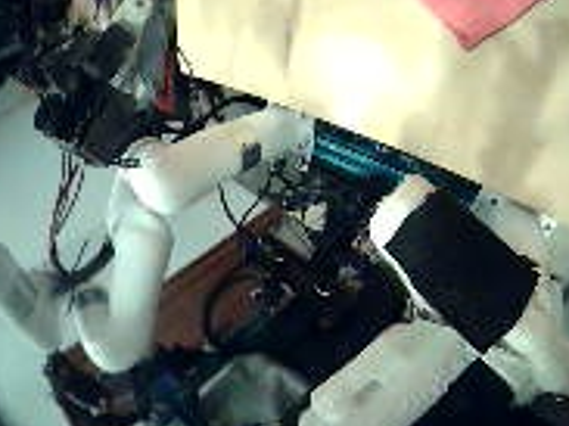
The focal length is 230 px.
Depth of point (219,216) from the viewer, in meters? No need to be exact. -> 1.92 meters.
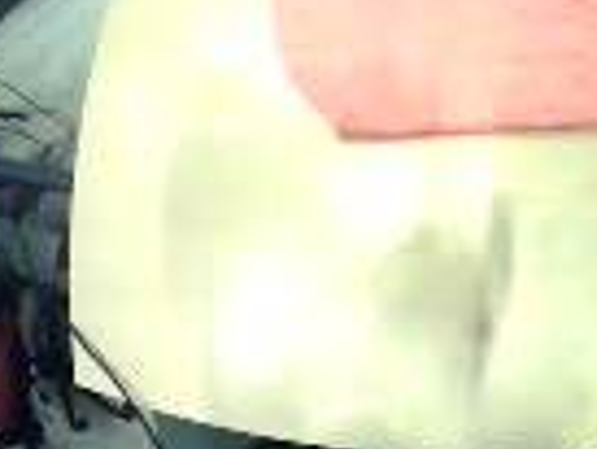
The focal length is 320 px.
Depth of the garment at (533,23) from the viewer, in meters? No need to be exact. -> 0.25 meters.
